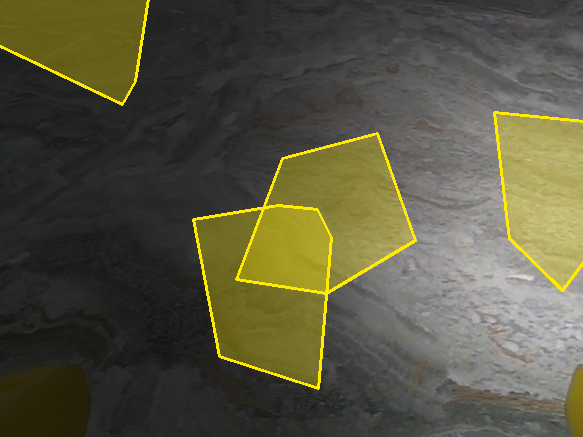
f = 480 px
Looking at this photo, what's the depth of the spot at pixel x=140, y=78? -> 26.6 centimetres
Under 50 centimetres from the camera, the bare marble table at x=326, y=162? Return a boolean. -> True
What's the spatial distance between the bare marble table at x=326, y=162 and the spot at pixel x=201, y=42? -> 12.3 centimetres
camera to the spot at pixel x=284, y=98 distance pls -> 24.7 centimetres
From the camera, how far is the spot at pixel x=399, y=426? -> 14.8 centimetres
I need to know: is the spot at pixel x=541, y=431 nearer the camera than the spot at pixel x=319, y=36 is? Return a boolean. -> True
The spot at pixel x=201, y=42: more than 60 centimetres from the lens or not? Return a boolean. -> False
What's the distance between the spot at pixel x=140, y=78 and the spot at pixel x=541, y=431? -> 24.6 centimetres
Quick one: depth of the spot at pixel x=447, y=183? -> 20.5 centimetres
